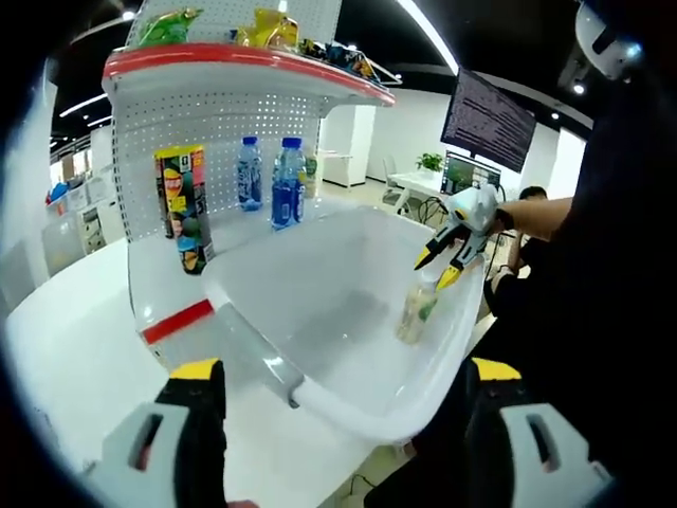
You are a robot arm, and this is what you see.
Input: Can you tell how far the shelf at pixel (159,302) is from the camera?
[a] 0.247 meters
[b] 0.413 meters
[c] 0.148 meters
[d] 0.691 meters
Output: a
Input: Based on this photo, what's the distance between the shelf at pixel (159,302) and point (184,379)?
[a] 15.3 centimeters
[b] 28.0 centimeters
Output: b
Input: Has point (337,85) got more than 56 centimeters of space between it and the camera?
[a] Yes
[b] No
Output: b
